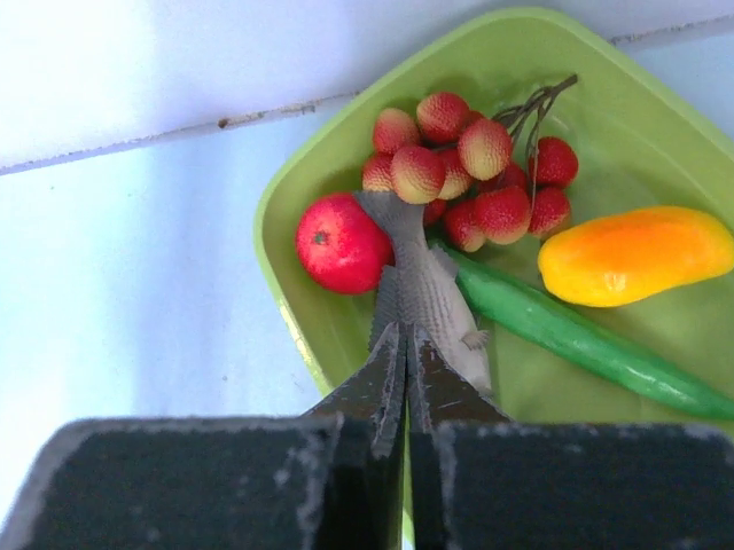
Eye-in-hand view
1. How much distance separates the camera from the surface at column 124, row 189?
A: 33.4 in
B: 21.3 in
B
2. How much distance separates the camera from the surface at column 732, row 62?
A: 8.2 in
B: 23.9 in
C: 40.9 in
D: 14.0 in
D
3. How much distance separates the camera from the surface at column 318, row 85?
A: 18.4 in
B: 9.5 in
C: 35.7 in
D: 69.4 in
A
